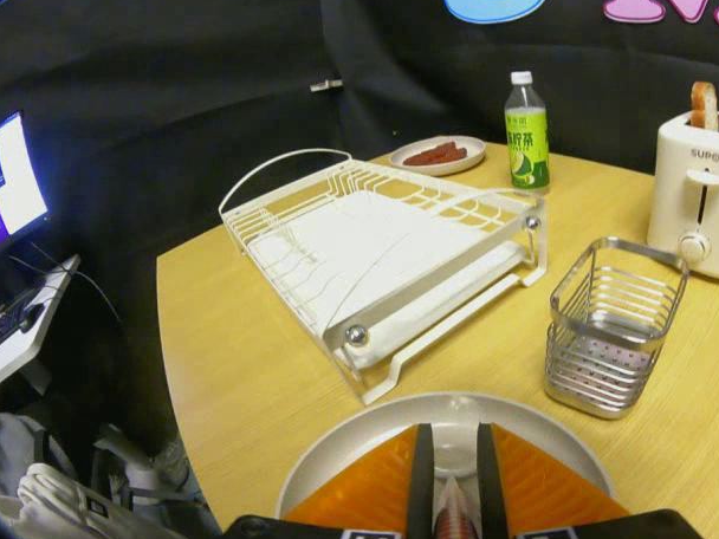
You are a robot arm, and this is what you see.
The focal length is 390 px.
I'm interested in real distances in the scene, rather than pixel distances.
Distance between the spot at pixel (151, 216) and the spot at pixel (627, 86) please
123.6 cm.
How far from the camera would you say the spot at pixel (243, 63) is?
97.1 cm.
Which of the two, the spot at pixel (400, 51) or the spot at pixel (302, 298), is further from the camera?
The spot at pixel (400, 51).
How far does the camera sit from the spot at pixel (208, 335)?
45.5 cm.
